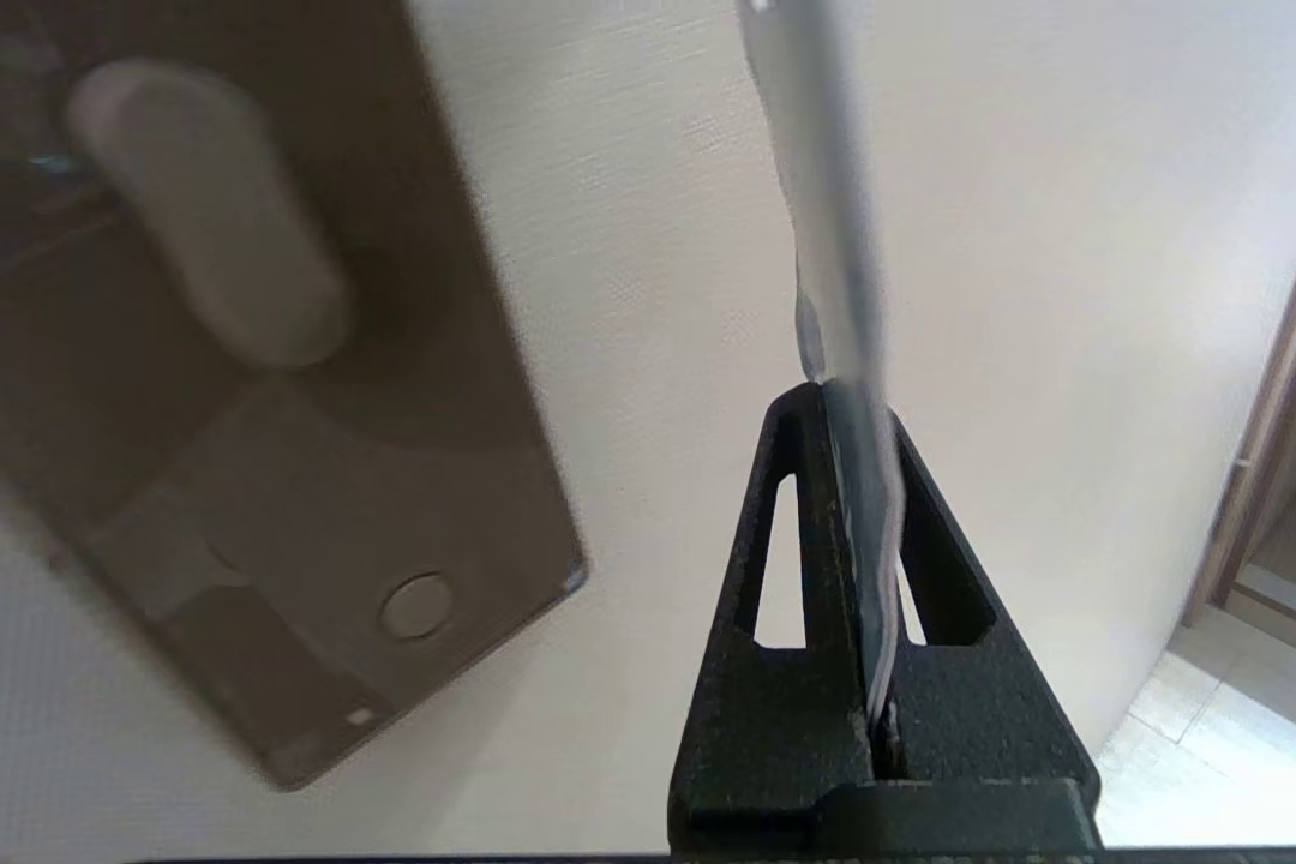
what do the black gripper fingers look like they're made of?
black plastic
Would you mind estimating how wide the item at (209, 216) is?
0.9 inches
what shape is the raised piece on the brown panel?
it's a long oval with rounded ends.
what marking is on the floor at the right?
it has thin straight lines like the joints between tiles.
